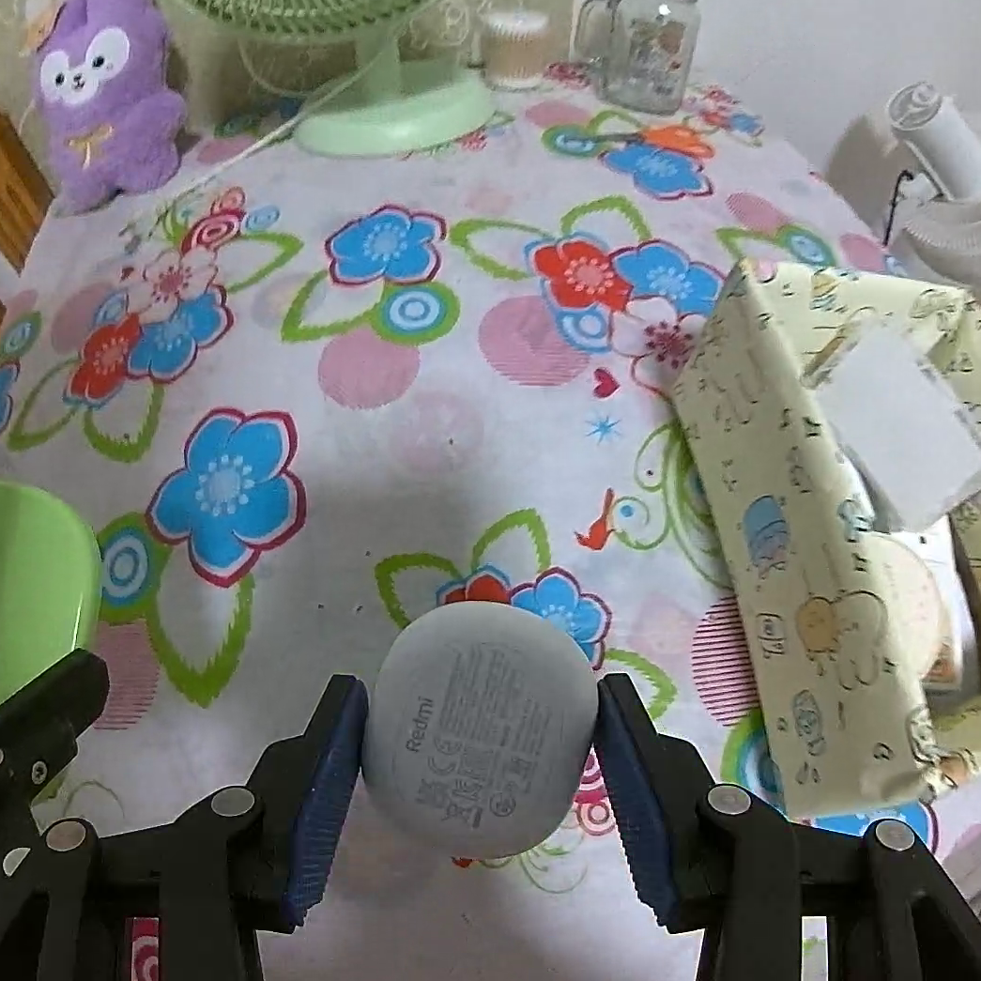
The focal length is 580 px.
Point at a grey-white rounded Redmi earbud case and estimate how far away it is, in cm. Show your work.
Pixel: (480, 733)
Endpoints: (368, 712), (589, 751)
Span in pixels = √((589 - 368)² + (751 - 712)²) = 224 px
Physical span ≈ 4.3 cm
Depth = focal length × physical span / span in pixels = 580 × 4.3 / 224 = 11.1 cm
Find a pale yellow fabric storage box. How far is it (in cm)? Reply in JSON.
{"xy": [907, 541], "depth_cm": 21.5}
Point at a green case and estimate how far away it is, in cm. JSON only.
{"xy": [10, 602], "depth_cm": 11.5}
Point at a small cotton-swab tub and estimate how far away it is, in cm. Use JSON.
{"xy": [513, 48], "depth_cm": 37.1}
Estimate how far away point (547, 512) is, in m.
0.255
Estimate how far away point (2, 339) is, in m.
0.317
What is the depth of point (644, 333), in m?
0.293
